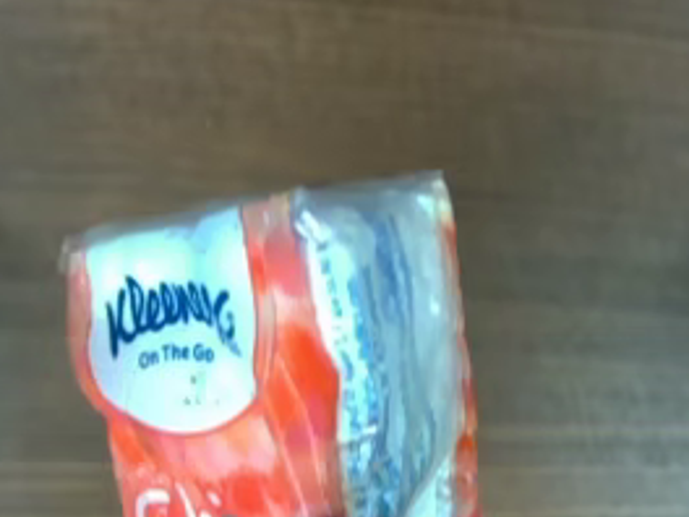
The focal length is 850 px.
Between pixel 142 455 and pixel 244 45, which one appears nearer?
pixel 142 455

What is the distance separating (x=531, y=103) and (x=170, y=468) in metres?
0.114

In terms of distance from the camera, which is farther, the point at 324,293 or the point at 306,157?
the point at 306,157

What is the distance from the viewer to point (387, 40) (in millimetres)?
176

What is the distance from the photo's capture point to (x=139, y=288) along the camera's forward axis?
0.106 meters

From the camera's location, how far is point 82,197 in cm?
18.4

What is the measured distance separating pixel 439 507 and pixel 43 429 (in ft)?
0.433

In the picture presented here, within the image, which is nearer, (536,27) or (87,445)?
(536,27)

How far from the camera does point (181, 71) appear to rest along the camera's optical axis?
0.176m

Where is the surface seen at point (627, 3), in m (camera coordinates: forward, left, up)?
(0.177, -0.060, 0.054)

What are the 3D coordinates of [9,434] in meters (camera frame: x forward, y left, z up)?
(0.203, 0.080, -0.042)

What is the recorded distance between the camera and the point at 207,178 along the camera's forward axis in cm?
18.4

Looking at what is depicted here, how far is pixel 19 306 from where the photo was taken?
0.629 ft

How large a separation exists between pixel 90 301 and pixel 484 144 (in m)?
0.104

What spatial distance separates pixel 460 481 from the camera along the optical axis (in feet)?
0.353

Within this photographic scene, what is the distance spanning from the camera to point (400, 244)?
0.101 metres

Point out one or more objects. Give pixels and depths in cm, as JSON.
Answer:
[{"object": "orange tissue pack", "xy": [270, 421], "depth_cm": 9.9}]
